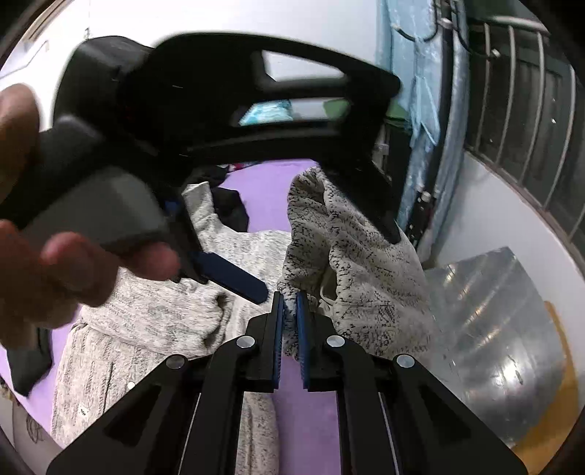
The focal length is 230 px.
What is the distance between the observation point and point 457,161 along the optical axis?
1.936 ft

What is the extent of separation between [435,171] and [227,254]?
0.51 meters

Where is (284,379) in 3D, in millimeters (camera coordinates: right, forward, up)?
(-5, 271, -184)

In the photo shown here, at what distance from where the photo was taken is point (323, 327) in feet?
0.29

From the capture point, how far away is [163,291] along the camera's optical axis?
386 millimetres

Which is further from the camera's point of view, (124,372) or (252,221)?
(252,221)

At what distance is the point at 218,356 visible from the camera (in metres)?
0.07

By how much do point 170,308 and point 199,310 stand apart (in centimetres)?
6.7

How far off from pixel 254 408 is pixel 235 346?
0.776 ft

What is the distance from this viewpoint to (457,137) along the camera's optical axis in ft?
1.73

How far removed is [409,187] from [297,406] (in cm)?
84.7

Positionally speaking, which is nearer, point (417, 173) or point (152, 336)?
point (152, 336)

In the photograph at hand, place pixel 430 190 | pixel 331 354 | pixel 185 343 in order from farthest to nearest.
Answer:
pixel 430 190, pixel 185 343, pixel 331 354

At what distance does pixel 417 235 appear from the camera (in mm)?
575

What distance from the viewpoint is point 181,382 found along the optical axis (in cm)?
5.5

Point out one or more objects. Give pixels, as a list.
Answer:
- metal sheet (504, 322)
- wooden floor (551, 417)

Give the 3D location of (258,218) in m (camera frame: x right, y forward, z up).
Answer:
(-0.076, 0.572, 0.070)

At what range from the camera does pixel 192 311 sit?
34.6 cm
